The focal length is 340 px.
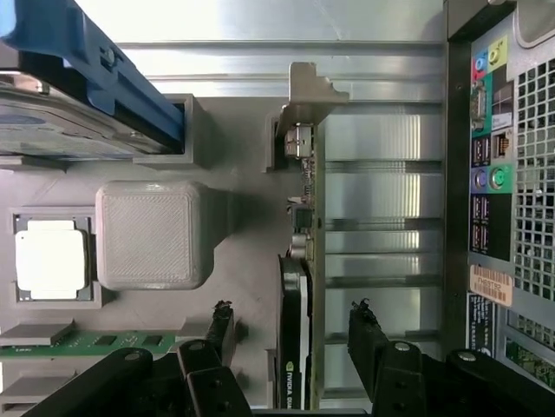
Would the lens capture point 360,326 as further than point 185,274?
Yes

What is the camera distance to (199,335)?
20.8 centimetres

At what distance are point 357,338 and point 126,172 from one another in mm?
175

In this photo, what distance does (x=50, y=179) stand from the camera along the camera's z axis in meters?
0.221

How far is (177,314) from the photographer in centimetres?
22.9

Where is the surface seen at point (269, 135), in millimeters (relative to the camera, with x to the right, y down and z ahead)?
(-4, -42, 186)

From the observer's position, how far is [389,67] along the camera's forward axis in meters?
0.231

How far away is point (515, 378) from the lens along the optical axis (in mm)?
85

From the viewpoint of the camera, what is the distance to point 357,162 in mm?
234

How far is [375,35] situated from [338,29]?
0.025 m

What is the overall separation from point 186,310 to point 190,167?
0.096 meters

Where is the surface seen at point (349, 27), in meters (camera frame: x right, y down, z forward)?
(0.049, -0.125, 0.228)

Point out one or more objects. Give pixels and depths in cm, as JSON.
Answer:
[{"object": "thin dark edgewise gpu card", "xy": [297, 347], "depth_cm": 15.6}]

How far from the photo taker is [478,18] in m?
0.190

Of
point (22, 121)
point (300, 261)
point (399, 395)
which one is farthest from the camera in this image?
point (300, 261)

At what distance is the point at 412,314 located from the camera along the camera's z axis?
0.238 meters

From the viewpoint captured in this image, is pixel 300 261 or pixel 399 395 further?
pixel 300 261

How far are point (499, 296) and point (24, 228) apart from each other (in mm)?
287
